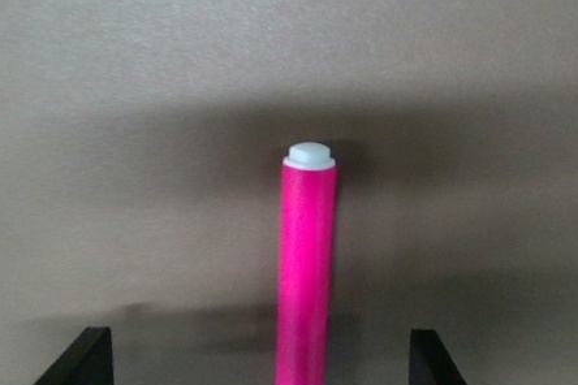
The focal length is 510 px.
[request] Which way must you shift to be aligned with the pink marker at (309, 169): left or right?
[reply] right
